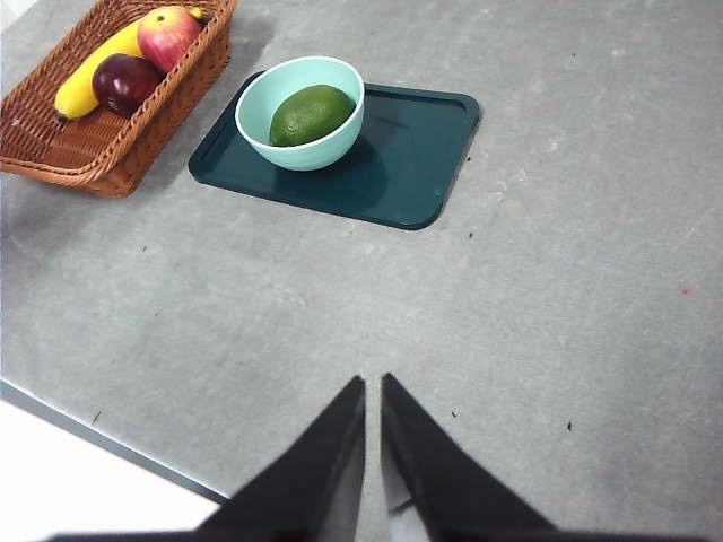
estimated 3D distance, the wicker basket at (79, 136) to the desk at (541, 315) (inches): 20.6
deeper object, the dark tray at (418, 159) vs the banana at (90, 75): banana
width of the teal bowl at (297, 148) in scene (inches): 4.6
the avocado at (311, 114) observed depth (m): 0.462
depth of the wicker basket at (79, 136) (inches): 22.4
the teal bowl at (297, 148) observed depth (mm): 430
